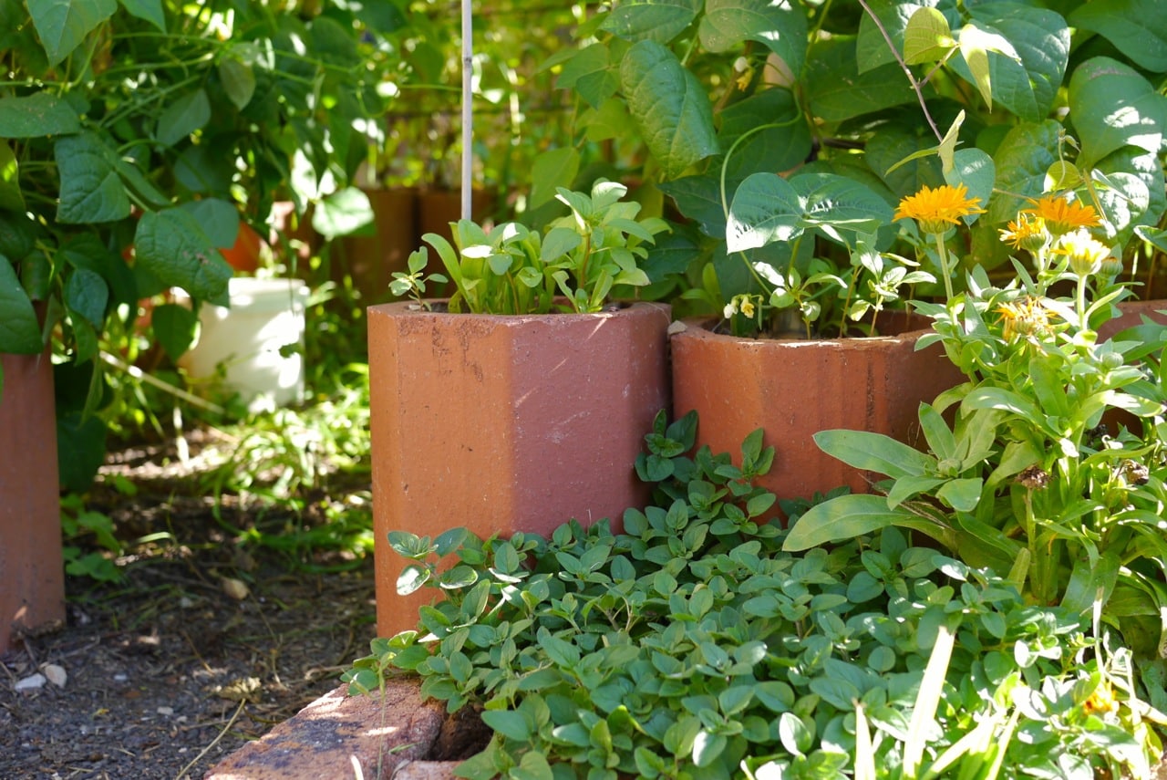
What depth would a depth sensor at the camera report for the green leafy plant at [546, 257]?
A: 1.32 metres
B: 5.91 metres
C: 2.80 metres
Answer: A
What depth would a depth sensor at the camera report for the orange terracotta pot rim at [549, 317]?
A: 9.08 metres
B: 2.52 metres
C: 4.78 metres
D: 1.33 metres
Answer: D
What depth would a depth sensor at the camera report for the white plastic bucket?
A: 2.44 metres
B: 1.50 metres
Answer: A
What depth would a depth sensor at the camera report for the yellow calendula flower at [938, 207]?
A: 0.79 metres
B: 1.83 metres
C: 0.52 metres
D: 1.20 metres
Answer: D
What depth would a depth sensor at the camera report for the broad green leaf at [667, 108]?
A: 6.37 metres
B: 13.71 metres
C: 1.38 metres
D: 2.96 metres
Answer: C
